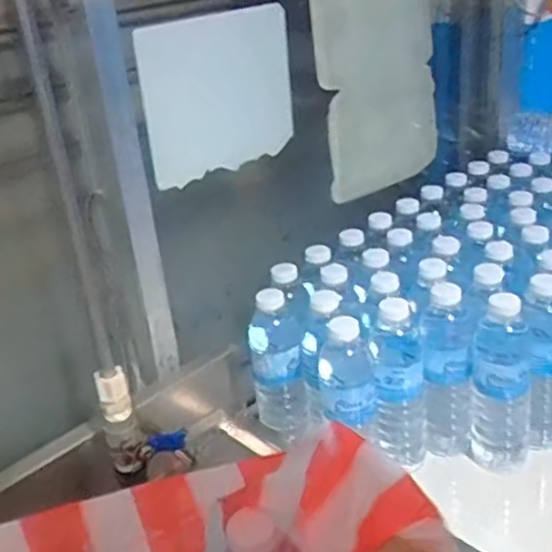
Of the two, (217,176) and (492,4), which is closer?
(217,176)

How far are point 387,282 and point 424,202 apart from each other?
24.8 cm

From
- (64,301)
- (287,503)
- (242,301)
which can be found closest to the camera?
(287,503)

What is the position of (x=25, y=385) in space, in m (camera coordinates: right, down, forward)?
(-0.255, 0.111, 0.700)

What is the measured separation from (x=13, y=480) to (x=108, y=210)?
27.3 centimetres

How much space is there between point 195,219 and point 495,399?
37.2cm

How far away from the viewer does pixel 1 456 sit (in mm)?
673

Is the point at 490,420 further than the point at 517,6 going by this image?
No

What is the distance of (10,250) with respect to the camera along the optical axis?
732 mm

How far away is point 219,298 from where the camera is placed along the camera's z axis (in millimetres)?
784

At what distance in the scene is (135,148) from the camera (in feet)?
2.21

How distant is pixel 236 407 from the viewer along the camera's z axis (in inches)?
32.78

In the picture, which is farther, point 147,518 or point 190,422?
point 190,422

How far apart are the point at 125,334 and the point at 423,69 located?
22.52 inches

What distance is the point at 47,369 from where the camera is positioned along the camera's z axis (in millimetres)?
708

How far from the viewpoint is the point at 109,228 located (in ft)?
2.31

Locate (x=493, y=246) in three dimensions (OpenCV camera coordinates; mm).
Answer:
(256, -35, 809)

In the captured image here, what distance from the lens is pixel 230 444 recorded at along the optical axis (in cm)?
78.0

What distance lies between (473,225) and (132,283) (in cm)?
42.9

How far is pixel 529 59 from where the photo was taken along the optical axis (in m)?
1.12

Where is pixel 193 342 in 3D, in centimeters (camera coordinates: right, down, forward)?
(-9.3, 7.4, 77.6)

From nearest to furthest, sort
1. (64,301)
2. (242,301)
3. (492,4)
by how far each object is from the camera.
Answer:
(64,301)
(242,301)
(492,4)

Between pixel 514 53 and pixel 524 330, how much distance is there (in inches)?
22.56
